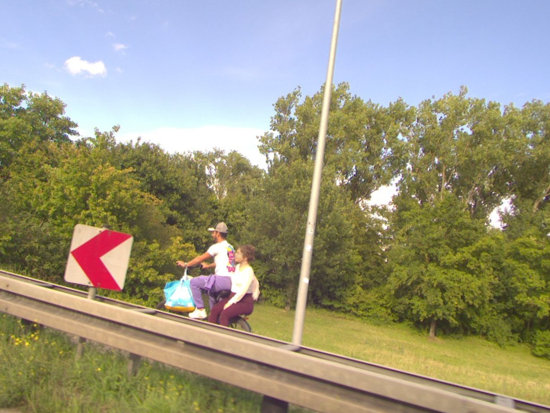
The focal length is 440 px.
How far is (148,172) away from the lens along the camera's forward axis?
2648cm

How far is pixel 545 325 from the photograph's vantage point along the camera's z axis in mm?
42352

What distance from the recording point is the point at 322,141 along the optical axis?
7.09 m

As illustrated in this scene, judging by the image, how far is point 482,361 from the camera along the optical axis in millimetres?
29405

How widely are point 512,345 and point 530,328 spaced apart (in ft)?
14.8

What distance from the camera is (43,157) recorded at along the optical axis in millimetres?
21378

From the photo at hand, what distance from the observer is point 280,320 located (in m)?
33.1

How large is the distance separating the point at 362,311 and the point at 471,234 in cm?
1126

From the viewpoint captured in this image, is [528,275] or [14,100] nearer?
[14,100]

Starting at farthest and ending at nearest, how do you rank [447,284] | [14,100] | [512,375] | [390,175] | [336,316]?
[390,175]
[336,316]
[447,284]
[14,100]
[512,375]

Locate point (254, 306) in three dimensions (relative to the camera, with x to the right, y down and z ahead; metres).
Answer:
(-0.26, 1.24, 5.59)

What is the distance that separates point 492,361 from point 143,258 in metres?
25.9

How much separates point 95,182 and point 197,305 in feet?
35.1

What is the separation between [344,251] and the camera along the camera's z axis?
1426 inches

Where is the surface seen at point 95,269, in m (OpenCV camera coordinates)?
(-1.58, 0.53, 3.78)

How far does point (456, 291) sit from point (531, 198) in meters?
36.1

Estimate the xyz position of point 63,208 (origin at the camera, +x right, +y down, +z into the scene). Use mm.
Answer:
(-7756, 66, 15858)

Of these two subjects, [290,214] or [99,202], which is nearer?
[99,202]

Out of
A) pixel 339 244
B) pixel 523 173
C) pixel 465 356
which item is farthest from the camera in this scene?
pixel 523 173

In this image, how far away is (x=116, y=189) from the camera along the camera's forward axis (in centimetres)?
1485

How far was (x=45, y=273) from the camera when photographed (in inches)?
511

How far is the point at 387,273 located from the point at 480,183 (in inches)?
1177

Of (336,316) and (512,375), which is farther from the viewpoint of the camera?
(336,316)
